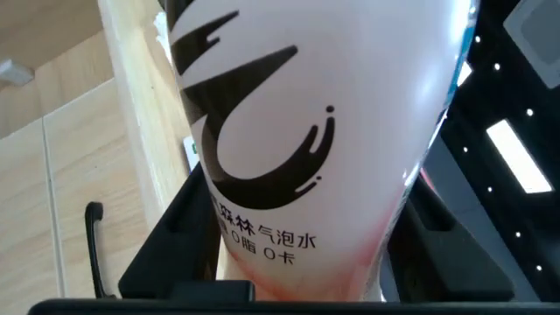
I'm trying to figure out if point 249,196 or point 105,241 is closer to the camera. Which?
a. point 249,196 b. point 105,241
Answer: a.
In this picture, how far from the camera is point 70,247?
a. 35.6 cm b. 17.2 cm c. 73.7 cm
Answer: a.
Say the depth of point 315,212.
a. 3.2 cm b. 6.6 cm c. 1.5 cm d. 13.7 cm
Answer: b.
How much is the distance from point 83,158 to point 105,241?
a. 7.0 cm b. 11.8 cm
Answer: b.
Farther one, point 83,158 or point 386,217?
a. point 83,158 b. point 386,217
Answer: a.
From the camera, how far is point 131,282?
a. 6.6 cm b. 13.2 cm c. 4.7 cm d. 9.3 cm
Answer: a.
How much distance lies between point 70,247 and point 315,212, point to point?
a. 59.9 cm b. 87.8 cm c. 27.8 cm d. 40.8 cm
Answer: d.
